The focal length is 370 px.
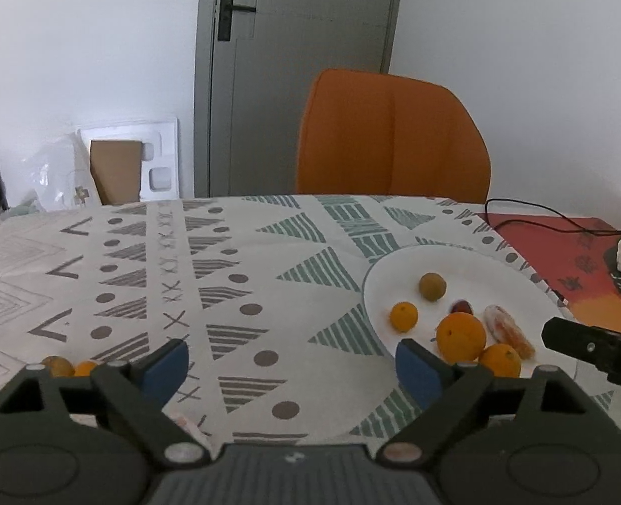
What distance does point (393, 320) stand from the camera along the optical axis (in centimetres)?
30.7

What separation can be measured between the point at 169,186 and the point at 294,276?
1440 mm

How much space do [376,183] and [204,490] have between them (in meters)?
0.785

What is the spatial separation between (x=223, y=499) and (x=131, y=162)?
1.681m

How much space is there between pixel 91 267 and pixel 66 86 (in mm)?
1431

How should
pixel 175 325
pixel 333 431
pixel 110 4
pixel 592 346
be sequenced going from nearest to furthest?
pixel 592 346 → pixel 333 431 → pixel 175 325 → pixel 110 4

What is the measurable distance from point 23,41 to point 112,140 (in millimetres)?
670

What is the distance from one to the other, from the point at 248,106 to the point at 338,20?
57.7cm

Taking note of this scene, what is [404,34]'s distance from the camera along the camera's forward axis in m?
1.449

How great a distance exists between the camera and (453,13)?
1.128 m

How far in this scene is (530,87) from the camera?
885 mm

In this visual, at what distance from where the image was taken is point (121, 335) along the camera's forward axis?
0.865 feet

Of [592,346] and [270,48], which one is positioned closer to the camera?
[592,346]

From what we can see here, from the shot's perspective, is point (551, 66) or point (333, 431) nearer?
point (333, 431)

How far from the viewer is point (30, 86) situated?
1.168 m

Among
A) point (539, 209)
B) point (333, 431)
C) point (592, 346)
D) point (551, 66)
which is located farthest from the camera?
point (551, 66)

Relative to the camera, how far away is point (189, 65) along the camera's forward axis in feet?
4.528

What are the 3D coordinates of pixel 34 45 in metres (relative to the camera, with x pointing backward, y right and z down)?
(-1.078, -1.166, -0.899)

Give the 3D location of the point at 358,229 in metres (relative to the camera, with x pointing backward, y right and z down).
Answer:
(-0.449, 0.058, -0.028)

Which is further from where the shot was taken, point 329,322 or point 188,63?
point 188,63

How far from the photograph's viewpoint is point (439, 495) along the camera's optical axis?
48 millimetres

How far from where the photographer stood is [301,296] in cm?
33.7

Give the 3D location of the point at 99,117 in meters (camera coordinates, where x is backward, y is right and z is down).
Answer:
(-1.367, -0.918, -0.596)
